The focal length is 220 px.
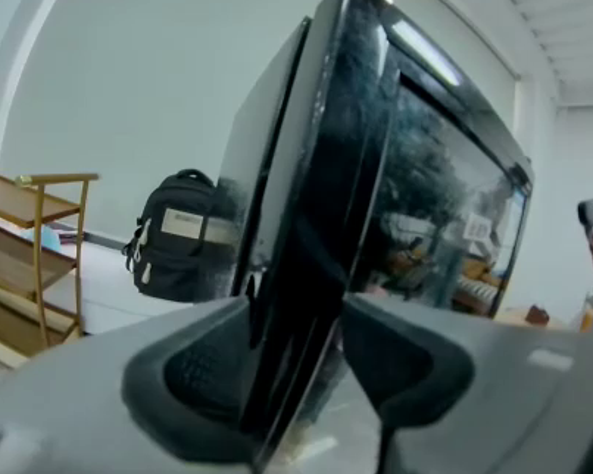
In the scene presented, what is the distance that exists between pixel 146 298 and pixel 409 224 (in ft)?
3.378

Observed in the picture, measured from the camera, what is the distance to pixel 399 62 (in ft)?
0.266

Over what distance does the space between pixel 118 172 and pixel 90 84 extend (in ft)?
1.514

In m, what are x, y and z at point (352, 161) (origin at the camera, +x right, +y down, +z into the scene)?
(0.023, -0.030, 0.084)

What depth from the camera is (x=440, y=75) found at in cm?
9.0

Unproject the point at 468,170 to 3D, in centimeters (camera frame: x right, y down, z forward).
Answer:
(11.0, -3.7, 11.7)

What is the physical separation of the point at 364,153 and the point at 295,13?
4.543 feet

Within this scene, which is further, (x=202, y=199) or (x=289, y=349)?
(x=202, y=199)

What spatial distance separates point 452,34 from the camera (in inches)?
44.93

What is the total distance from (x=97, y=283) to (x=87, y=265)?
104 mm

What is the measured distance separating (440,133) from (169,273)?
885 millimetres

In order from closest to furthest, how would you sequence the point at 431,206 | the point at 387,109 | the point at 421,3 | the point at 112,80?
the point at 387,109, the point at 431,206, the point at 112,80, the point at 421,3

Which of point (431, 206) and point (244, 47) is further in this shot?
point (244, 47)

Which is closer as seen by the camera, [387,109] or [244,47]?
[387,109]

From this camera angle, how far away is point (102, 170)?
790 mm

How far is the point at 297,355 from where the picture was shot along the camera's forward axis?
0.104 m

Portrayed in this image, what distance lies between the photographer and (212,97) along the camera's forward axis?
2.836ft

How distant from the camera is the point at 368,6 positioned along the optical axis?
0.214ft

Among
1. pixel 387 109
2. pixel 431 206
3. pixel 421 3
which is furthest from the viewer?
pixel 421 3

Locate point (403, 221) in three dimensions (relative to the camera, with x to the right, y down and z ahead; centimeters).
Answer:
(5.5, -0.7, 10.9)

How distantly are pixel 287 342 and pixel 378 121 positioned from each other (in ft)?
0.346

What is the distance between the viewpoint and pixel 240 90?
894 millimetres

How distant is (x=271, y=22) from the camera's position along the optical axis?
2.678ft
